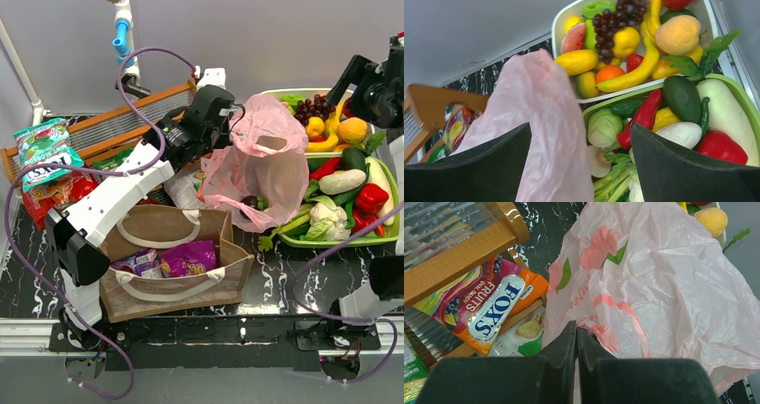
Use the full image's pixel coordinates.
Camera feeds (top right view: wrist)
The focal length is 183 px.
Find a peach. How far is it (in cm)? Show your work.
Pixel: (679, 34)
Opposite edges: (675, 55), (679, 15)
Apparent size = sqrt((679 - 675)^2 + (55 - 15)^2) = 40 px
Physical size: about 7.4 cm
Distance from the camera = focal length * physical size / apparent size = 183 * 7.4 / 40 = 33.9 cm
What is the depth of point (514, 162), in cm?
11.3
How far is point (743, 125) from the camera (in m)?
0.321
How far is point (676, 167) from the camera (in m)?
0.076
